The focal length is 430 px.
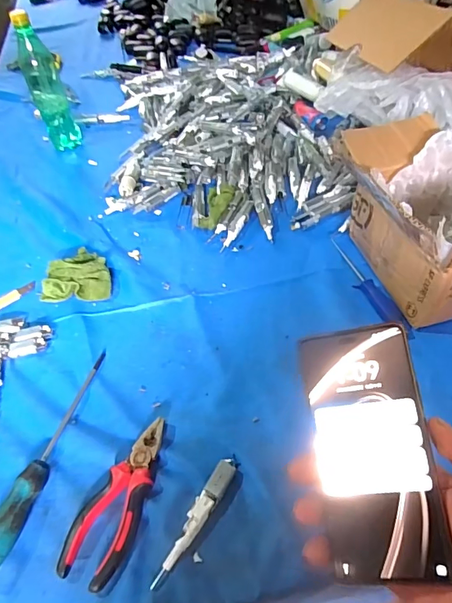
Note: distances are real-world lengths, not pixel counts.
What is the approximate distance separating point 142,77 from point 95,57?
280mm

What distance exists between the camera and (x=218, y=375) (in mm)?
509

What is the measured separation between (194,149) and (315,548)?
2.209 ft

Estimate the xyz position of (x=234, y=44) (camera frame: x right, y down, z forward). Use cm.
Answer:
(2.1, -68.7, 115.1)

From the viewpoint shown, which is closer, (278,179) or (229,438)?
(229,438)

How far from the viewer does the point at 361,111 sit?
791 millimetres

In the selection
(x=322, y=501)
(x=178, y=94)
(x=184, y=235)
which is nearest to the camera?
(x=322, y=501)

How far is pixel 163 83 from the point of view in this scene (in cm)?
96.9

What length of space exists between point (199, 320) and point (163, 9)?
1.22 metres

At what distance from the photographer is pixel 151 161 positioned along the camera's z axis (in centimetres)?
78.3

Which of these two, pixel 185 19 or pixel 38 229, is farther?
pixel 185 19

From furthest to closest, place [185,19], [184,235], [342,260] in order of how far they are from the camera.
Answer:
[185,19]
[184,235]
[342,260]

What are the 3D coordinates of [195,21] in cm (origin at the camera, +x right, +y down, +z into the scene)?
(-8.7, -79.9, 123.0)

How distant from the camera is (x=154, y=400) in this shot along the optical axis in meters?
0.49

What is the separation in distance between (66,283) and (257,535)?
0.41 metres

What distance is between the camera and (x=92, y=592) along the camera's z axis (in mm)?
372

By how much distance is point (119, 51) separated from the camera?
1.20m

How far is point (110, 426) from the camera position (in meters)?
0.48

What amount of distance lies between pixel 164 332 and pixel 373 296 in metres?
0.28

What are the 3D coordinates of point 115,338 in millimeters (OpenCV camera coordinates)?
(-143, 48, 557)

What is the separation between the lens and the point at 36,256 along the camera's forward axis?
0.67m

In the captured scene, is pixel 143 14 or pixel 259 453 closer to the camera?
pixel 259 453

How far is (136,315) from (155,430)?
0.566 ft
